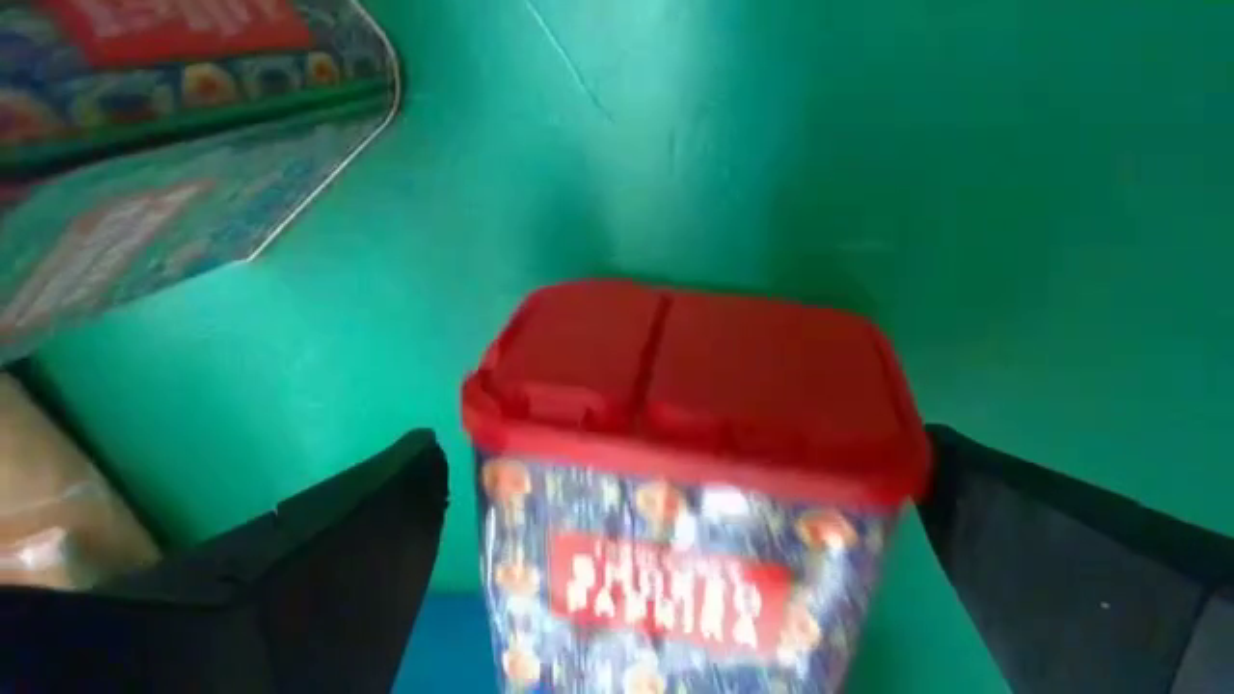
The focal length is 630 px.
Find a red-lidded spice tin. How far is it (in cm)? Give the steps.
Position in the image: (693, 484)
Opposite edges: (477, 486), (924, 486)
Apparent size = 924 - 477 = 447 px
Real size ~ 5.9 cm
Depth = focal length * real size / apparent size = 630 * 5.9 / 447 = 8.3 cm
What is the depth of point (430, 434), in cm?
10.3
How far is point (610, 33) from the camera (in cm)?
8.9
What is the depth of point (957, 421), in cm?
10.8
